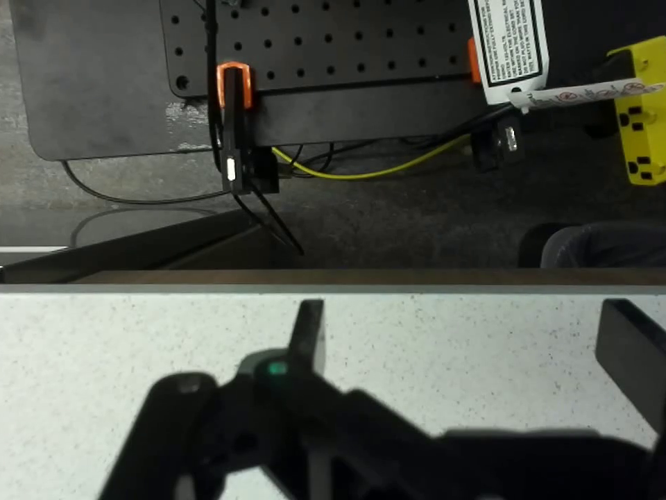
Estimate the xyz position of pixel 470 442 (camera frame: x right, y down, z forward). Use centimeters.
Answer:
(2.6, 3.6, 9.4)

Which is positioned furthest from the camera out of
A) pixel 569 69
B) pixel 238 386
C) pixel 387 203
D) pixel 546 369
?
pixel 387 203

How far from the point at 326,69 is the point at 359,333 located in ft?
0.75

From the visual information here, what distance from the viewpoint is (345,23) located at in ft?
1.39

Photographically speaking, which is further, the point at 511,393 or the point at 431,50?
the point at 431,50

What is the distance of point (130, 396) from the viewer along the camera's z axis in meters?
0.36

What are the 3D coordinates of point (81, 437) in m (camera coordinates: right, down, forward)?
(-0.178, 0.133, 0.372)

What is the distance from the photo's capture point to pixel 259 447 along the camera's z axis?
117 mm

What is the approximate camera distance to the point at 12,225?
49.38 inches

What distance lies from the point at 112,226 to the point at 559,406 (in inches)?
44.50

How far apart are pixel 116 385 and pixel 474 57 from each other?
14.51 inches

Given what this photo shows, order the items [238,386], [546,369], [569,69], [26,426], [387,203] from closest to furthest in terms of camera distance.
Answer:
[238,386] < [546,369] < [26,426] < [569,69] < [387,203]

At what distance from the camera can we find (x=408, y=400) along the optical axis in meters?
0.34

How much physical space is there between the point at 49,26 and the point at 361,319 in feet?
1.26

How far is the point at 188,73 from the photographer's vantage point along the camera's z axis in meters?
0.44

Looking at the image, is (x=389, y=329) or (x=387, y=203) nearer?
(x=389, y=329)

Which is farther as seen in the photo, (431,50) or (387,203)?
(387,203)

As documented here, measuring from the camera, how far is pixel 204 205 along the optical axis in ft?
3.82

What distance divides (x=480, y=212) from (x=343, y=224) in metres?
0.31

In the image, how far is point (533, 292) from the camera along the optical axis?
32.6 cm

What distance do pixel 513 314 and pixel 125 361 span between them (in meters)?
0.27

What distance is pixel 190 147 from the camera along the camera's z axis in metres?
0.46

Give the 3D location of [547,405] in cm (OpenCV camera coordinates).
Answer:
(14.2, 10.3, 33.0)
